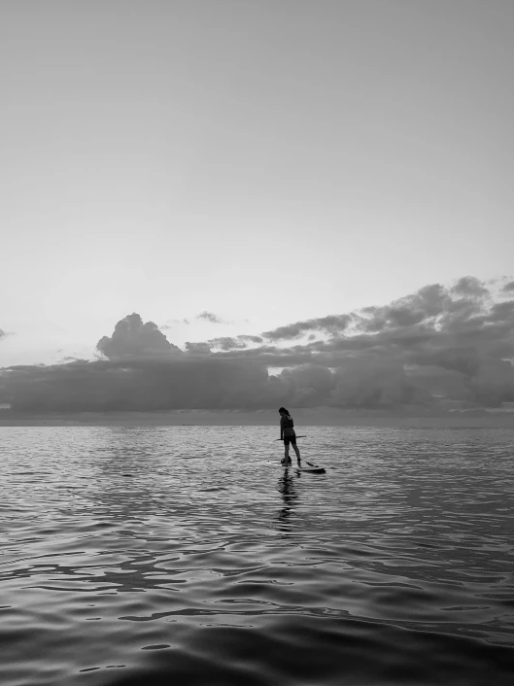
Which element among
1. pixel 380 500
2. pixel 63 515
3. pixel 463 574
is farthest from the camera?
pixel 380 500

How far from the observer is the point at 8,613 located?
24.9 feet

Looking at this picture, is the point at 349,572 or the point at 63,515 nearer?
the point at 349,572

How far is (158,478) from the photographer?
92.8 ft

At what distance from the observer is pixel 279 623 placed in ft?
23.5

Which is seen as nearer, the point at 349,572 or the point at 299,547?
the point at 349,572

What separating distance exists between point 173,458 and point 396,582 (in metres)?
39.0

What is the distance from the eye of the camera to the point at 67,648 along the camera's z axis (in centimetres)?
631

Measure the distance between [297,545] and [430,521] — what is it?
17.7ft

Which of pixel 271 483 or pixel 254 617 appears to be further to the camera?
pixel 271 483

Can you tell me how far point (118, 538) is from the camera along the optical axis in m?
13.1

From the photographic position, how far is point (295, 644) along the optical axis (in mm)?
6426

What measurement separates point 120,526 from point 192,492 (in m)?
7.86

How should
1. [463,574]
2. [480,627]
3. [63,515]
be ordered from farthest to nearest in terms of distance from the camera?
[63,515] → [463,574] → [480,627]

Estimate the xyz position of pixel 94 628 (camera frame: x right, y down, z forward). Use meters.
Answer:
(-2.11, 3.73, 6.96)

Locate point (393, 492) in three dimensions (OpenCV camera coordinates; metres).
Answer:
(5.74, 6.33, 22.37)

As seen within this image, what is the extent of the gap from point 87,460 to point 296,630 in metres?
40.2

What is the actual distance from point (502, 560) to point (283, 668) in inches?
276

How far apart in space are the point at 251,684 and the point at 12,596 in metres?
4.97

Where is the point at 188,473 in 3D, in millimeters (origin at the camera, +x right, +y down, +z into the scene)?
(-3989, 7721, 31201)

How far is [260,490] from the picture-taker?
2304 cm

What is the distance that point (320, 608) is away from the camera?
7.84m

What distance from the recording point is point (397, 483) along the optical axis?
25.7 meters
